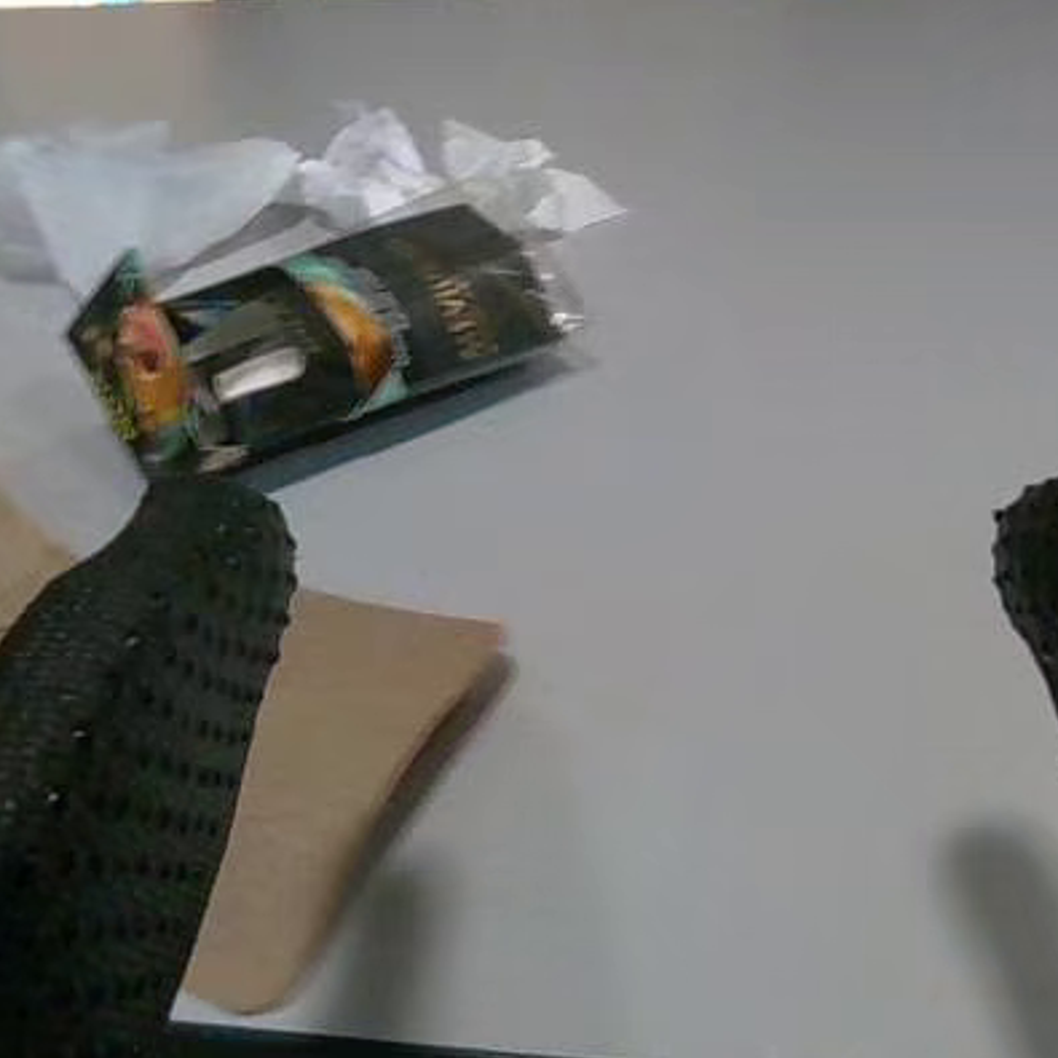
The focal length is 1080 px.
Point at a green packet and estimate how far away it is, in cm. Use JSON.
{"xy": [218, 376], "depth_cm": 20.4}
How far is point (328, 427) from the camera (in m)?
0.217
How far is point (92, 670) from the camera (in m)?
0.064
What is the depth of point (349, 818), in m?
0.143
